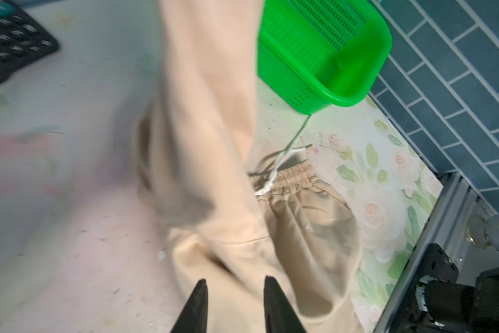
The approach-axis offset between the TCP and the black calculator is 246mm.
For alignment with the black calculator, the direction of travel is left.
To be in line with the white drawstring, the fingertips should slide 90mm to the right.
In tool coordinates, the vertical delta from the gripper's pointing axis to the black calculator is 113mm up.
